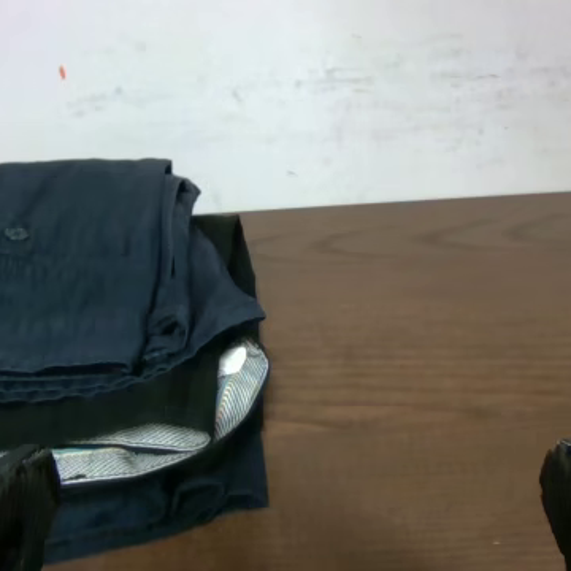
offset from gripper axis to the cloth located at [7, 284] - left: 169 millimeters, down: 57 millimeters
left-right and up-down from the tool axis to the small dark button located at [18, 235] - left: 177 millimeters, down: 40 millimeters
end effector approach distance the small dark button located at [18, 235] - 230 millimeters
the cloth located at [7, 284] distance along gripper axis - 194 millimeters
